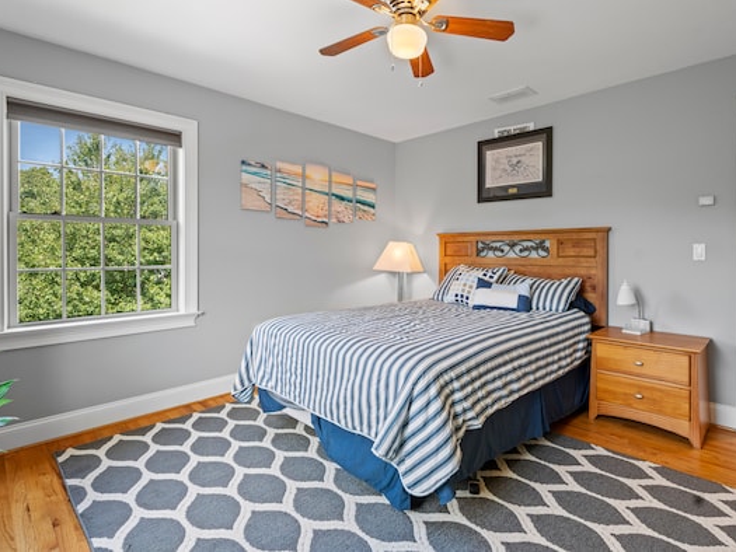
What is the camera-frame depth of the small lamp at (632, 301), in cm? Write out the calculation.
Opposite edges: (626, 280), (637, 335)
Real size parallel to the image plane ≈ 39.8 cm
Size in pixels = √((637 - 626)² + (335 - 280)²) = 56 px
Focal length ≈ 420 px
Distance from the camera = focal length · real size / size in pixels = 420 · 39.8 / 56 = 298.5 cm
